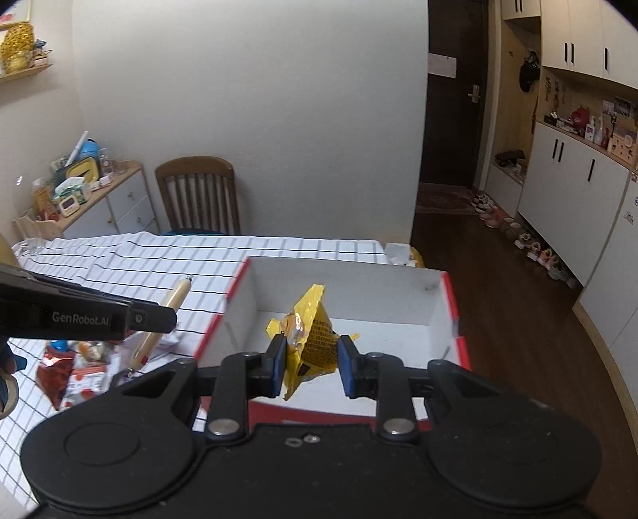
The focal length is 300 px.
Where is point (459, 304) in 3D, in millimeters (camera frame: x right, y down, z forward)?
(813, 180, 1507)

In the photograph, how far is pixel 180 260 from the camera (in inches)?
23.55

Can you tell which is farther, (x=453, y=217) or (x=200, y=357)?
(x=453, y=217)

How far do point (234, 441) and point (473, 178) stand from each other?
3304 mm

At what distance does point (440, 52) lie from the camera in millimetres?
1971

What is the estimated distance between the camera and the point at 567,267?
1.511m

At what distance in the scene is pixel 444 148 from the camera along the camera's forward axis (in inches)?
100.05

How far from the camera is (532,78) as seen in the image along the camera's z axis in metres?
1.679

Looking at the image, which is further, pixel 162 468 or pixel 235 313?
pixel 235 313

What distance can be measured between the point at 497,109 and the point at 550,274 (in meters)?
1.589

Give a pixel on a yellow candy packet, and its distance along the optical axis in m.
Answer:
[309,337], 0.132 m

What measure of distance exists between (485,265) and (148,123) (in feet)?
7.022

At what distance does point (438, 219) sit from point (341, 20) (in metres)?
1.802

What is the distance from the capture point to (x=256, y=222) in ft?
4.552

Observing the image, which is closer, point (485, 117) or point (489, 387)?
point (489, 387)

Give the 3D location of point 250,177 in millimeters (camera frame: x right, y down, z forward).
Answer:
(-277, -420, 1249)

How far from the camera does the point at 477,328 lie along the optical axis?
1.364m

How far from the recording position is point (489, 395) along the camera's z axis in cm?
6.9
